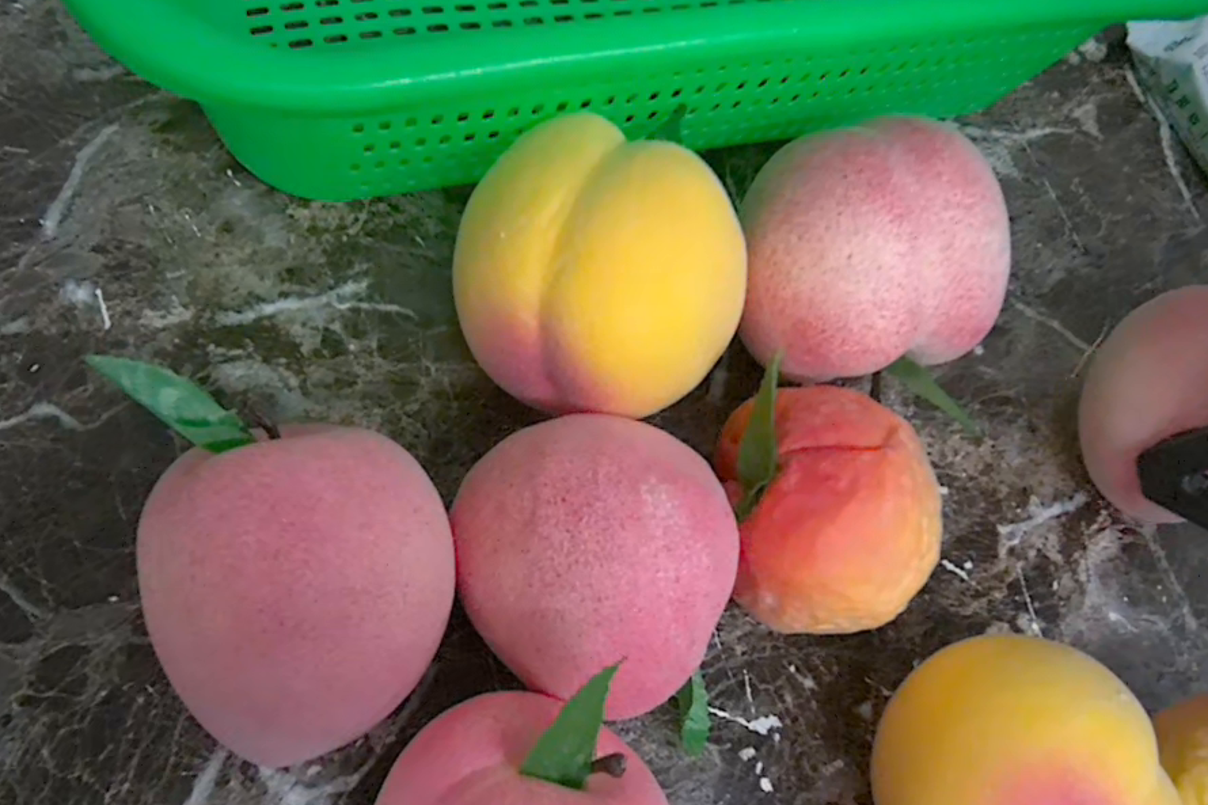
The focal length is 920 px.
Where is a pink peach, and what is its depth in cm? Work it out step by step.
Position in the image: (595, 519)
Endpoints: (456, 498), (721, 613)
Apparent size = √((721 - 456)² + (613 - 498)²) = 289 px
Actual size ≈ 7.4 cm
Depth = focal length · actual size / apparent size = 920 · 7.4 / 289 = 23.6 cm
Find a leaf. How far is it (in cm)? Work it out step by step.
Position in the image: (568, 751)
Endpoints: (549, 781), (611, 681)
Apparent size = √((611 - 549)² + (781 - 681)²) = 118 px
Actual size ≈ 2.8 cm
Depth = focal length · actual size / apparent size = 920 · 2.8 / 118 = 21.8 cm
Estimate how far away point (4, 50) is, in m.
0.29
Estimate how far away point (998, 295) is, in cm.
27.2
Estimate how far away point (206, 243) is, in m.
0.29
